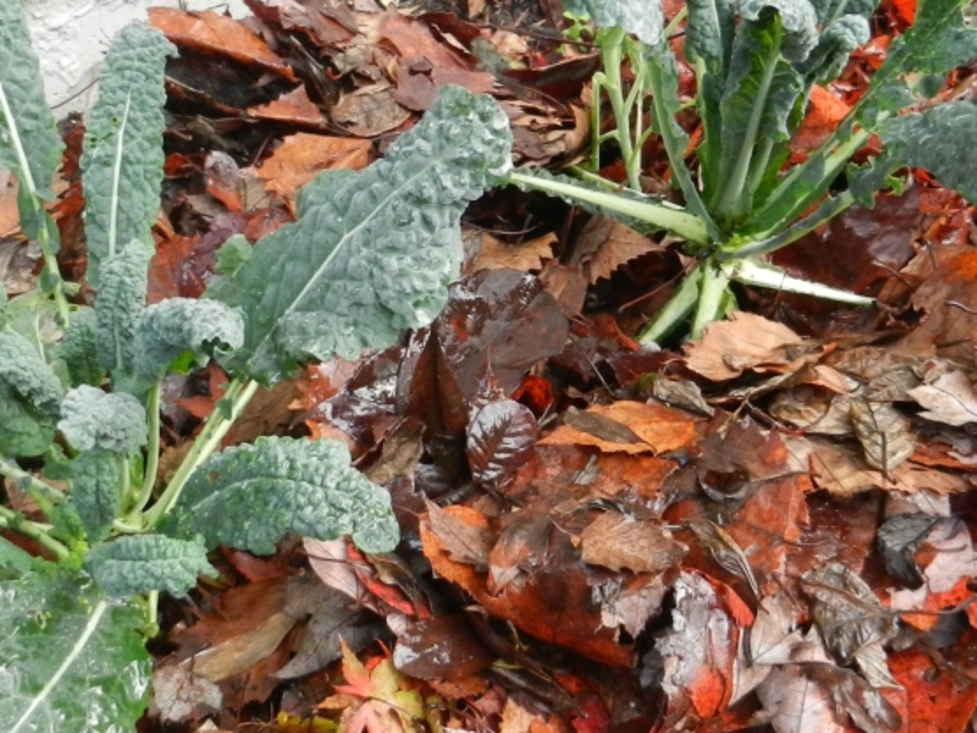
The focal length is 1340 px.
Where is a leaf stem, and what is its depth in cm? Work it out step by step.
Location: (621, 206)
Endpoints: (508, 174), (712, 236)
Size in the image = sqrt((712 - 508)^2 + (236 - 174)^2) = 213 px
Actual size ≈ 12.0 cm
Depth = focal length * actual size / size in the image = 1340 * 12.0 / 213 = 75.5 cm
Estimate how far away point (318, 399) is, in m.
0.695
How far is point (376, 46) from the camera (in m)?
0.938
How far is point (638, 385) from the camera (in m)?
0.713
